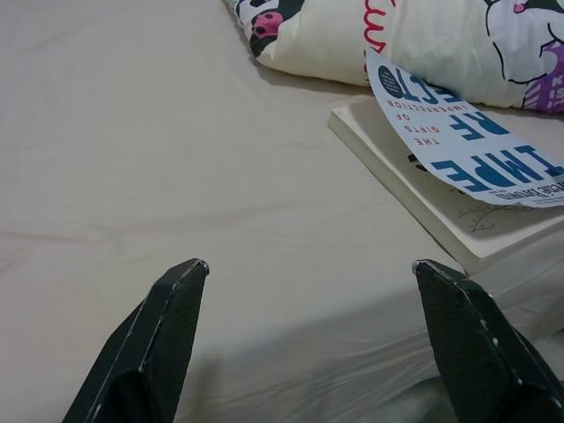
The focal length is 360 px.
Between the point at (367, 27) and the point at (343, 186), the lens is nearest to the point at (343, 186).
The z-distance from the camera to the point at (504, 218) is 10.4 in.
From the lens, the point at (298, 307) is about 9.6 in away.
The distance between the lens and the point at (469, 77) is 14.2 in.
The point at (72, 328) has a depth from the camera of 9.3 in.
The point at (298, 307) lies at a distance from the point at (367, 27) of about 11.3 in.
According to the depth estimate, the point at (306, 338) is 9.5 in from the camera.
